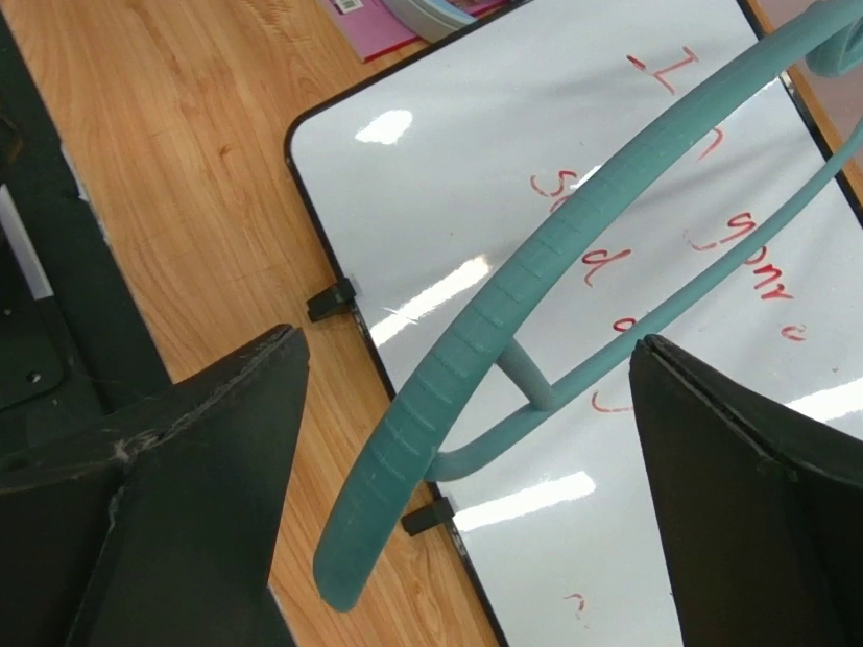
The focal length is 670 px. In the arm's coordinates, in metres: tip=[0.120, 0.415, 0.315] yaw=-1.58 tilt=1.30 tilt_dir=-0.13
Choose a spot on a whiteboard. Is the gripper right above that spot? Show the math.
Whiteboard: at (436, 158)
Where the gripper would land: (469, 346)
Error right in the picture ≈ 0.064 m (measured in the arm's xy plane; from this camera angle, the point appears left of the landing spot)
Error up in the picture ≈ 0.186 m
Picture right, in the arm's axes = (cos(yaw), sin(yaw)) = (cos(-1.58), sin(-1.58)) = (-0.009, -1.000)
Picture up, in the arm's axes = (-sin(yaw), cos(yaw)) = (1.000, -0.009)
Move = error right × picture right + error up × picture up = 0.064 × (-0.009, -1.000) + 0.186 × (1.000, -0.009) = (0.185, -0.066) m
Goal = tip + move = (0.120, 0.415) + (0.185, -0.066) = (0.305, 0.349) m
Length of the move = √(0.185² + (-0.066)²) = 0.196 m
Lined up (within 0.02 m)? 0.196 ≥ 0.02, so no
